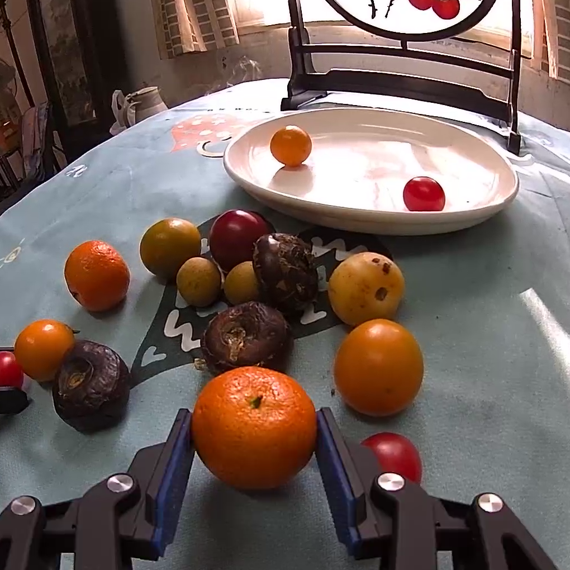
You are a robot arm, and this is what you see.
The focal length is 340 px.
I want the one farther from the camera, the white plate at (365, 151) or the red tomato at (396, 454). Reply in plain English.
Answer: The white plate, I'd say.
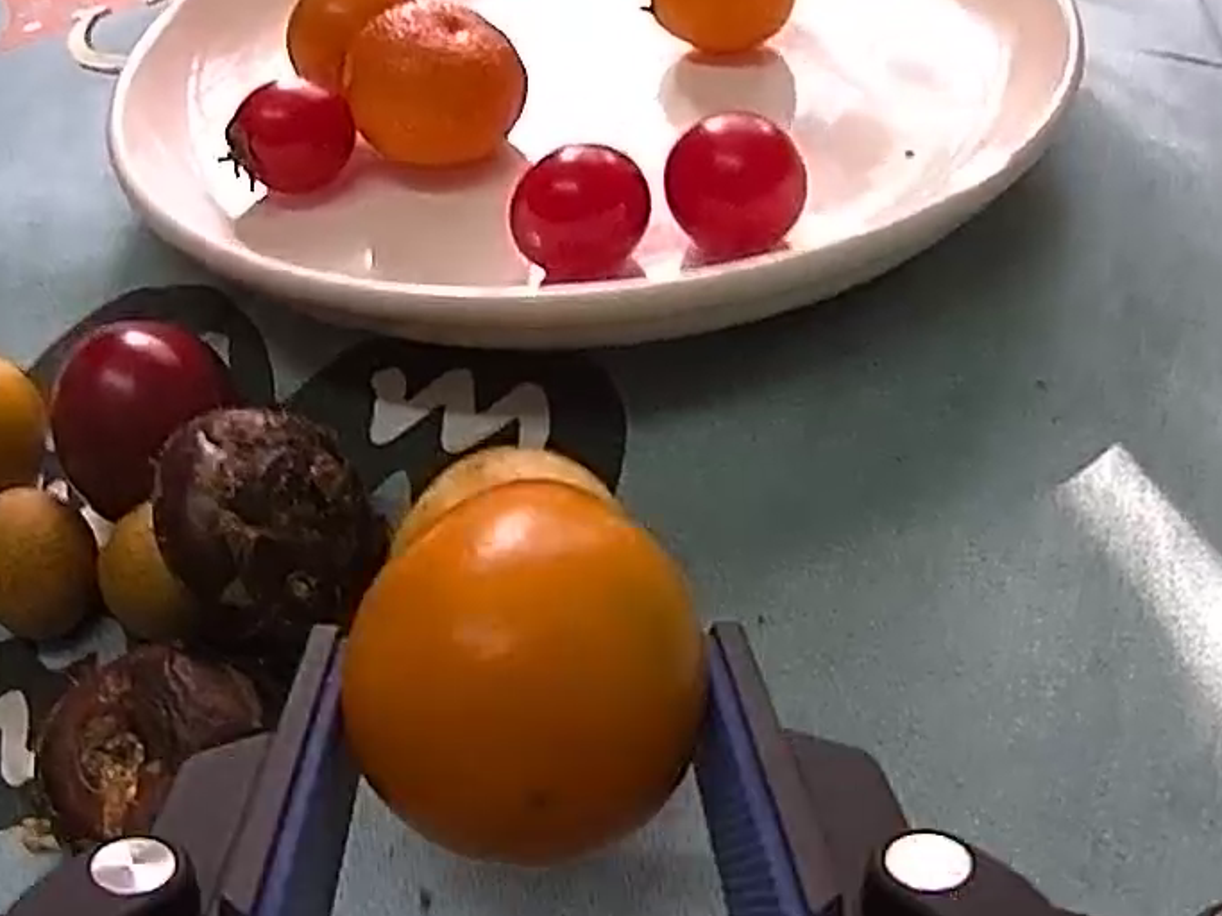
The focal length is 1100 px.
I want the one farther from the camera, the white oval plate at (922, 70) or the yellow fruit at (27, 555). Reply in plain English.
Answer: The white oval plate, I'd say.
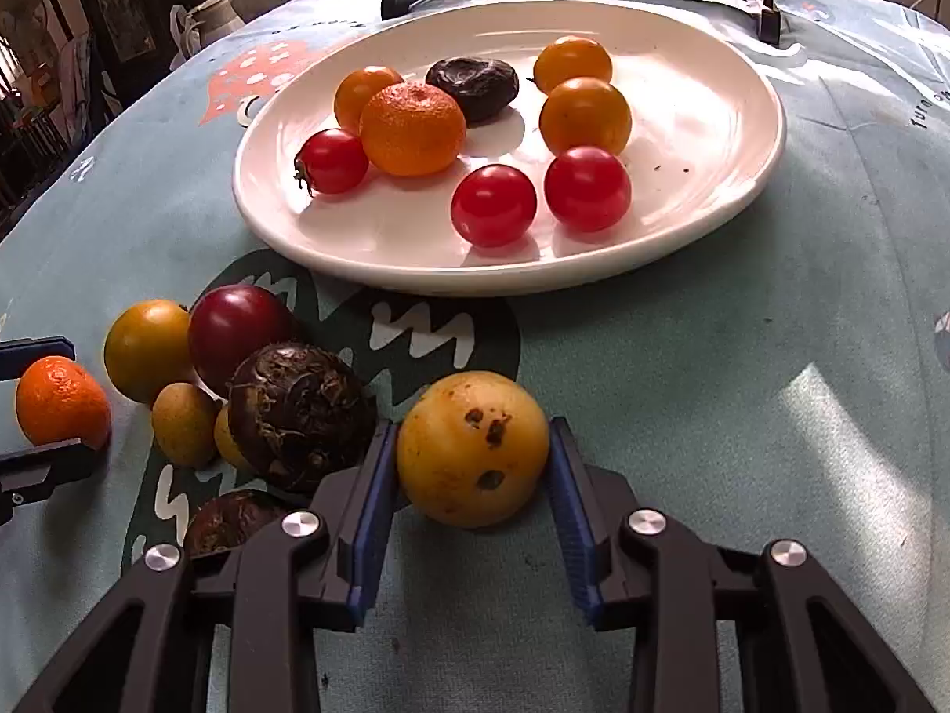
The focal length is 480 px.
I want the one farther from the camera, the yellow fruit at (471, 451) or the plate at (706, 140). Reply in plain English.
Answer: The plate, I'd say.
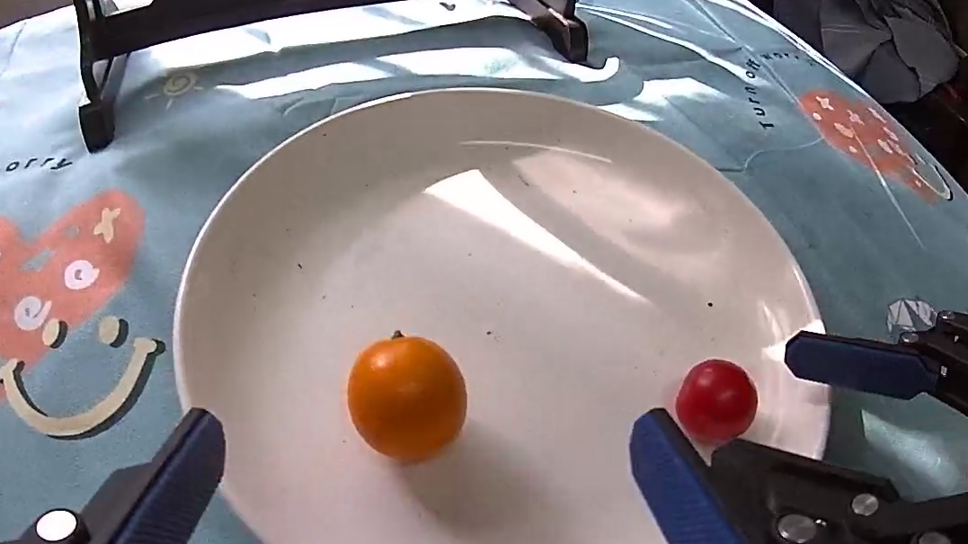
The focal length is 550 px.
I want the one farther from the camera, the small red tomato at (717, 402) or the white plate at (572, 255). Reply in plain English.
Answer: The white plate, I'd say.
